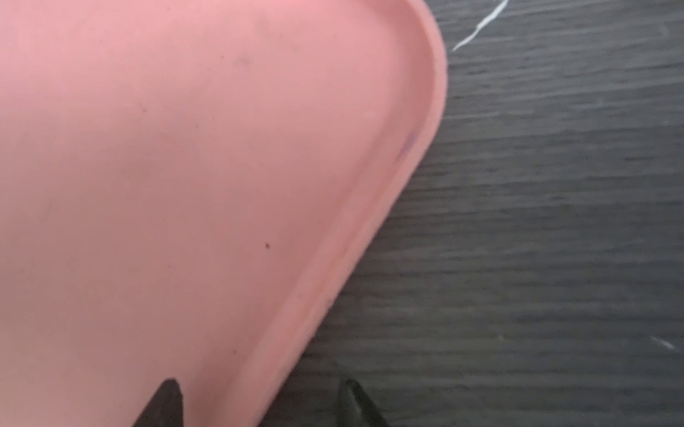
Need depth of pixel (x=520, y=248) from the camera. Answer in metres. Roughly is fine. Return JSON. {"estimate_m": 0.11}
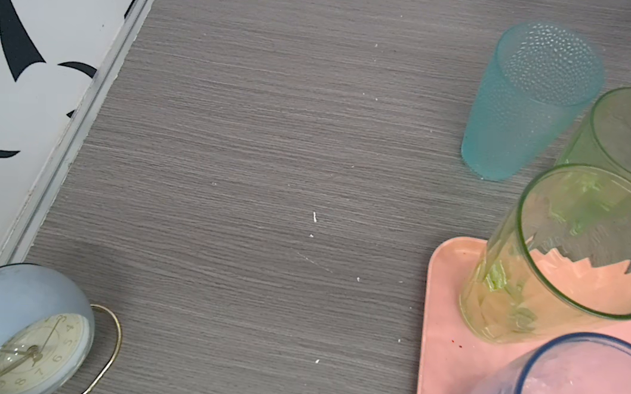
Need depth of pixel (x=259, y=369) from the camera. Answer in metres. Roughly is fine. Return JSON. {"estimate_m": 0.31}
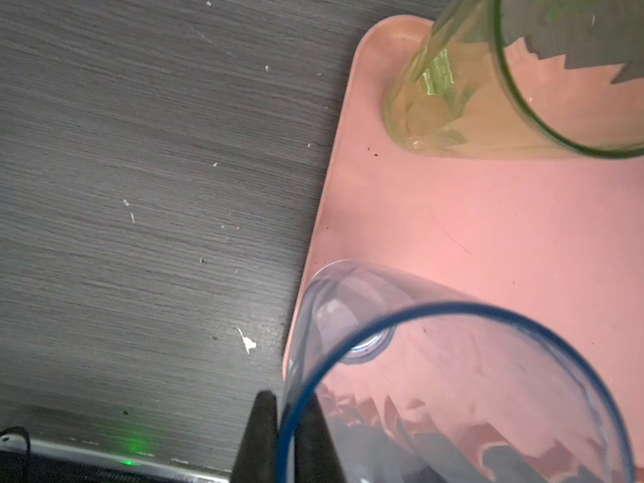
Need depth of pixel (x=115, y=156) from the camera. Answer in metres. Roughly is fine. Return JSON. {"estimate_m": 0.22}
